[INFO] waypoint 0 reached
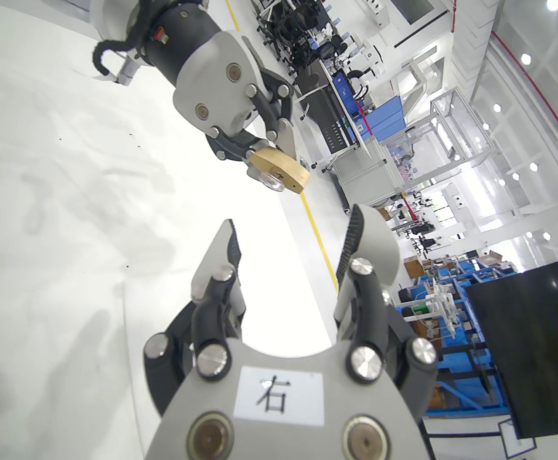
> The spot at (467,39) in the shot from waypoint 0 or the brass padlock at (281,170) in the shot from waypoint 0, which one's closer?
The brass padlock at (281,170) in the shot from waypoint 0 is nearer the lens.
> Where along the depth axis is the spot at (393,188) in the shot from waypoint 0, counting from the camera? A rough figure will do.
It's 3.0m away.
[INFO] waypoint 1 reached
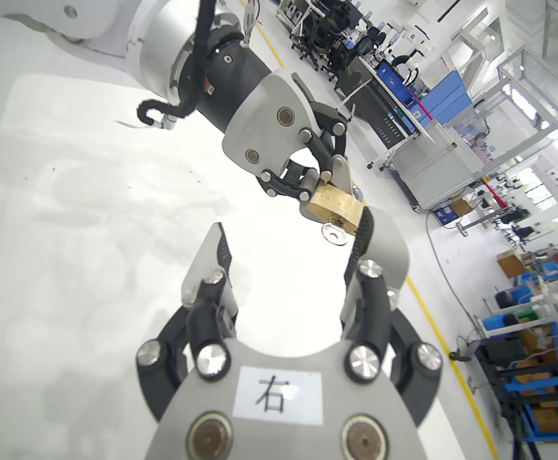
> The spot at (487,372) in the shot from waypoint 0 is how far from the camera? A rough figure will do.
Maybe 1.6m.
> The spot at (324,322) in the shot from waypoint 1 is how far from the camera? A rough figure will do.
Close to 0.3m.
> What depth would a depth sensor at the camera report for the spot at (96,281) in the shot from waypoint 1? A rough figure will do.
Roughly 0.2m.
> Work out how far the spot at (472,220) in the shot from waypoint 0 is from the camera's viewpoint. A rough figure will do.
6.0m, roughly.
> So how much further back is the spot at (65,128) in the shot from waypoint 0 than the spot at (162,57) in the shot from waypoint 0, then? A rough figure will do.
The spot at (65,128) in the shot from waypoint 0 sits 0.1m further back.
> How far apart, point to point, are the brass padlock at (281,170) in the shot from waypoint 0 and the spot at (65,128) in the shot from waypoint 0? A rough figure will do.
They're about 0.3m apart.
